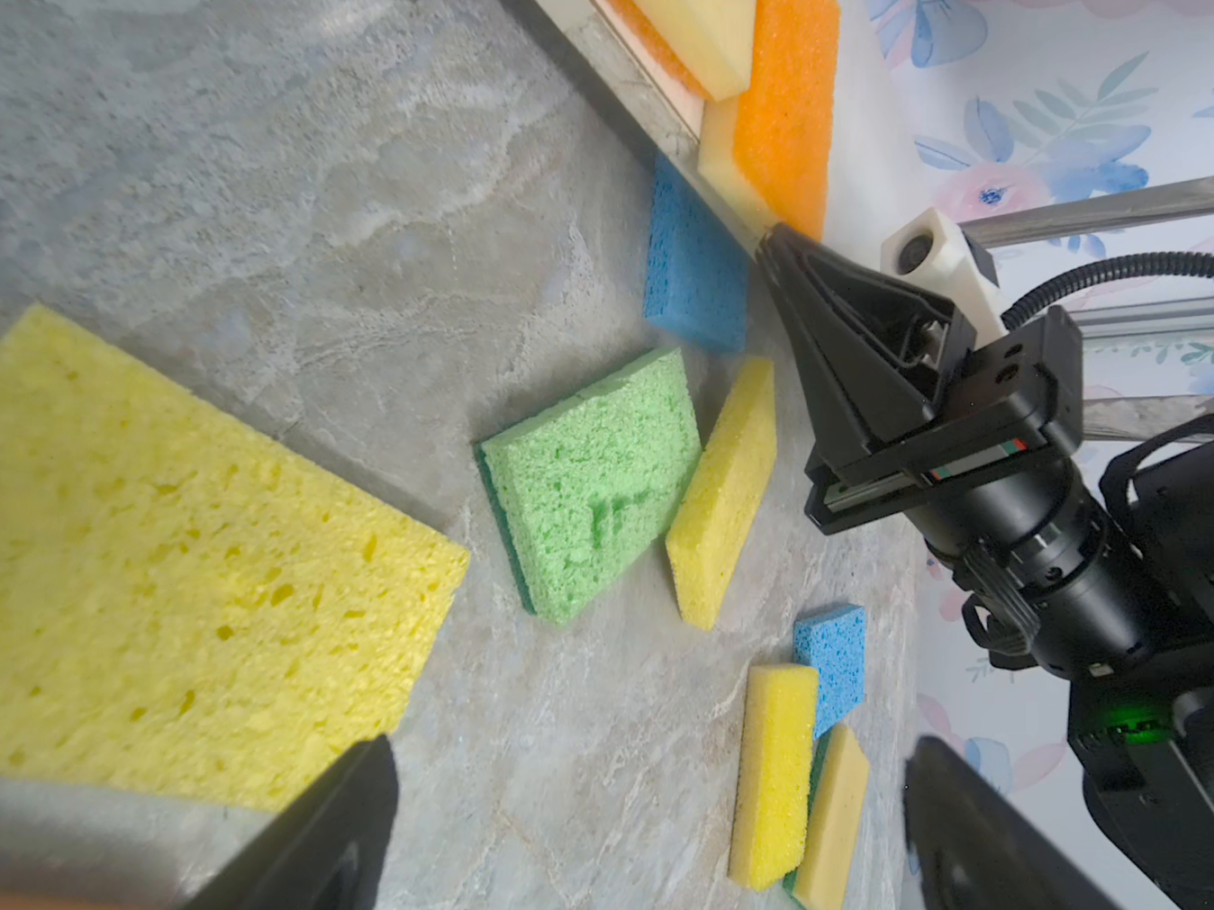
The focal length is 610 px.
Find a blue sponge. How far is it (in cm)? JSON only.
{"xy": [834, 632], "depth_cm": 47.1}
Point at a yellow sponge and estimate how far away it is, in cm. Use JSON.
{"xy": [101, 595], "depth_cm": 12.6}
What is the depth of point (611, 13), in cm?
18.0
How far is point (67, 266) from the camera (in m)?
0.135
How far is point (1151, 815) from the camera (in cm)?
21.3
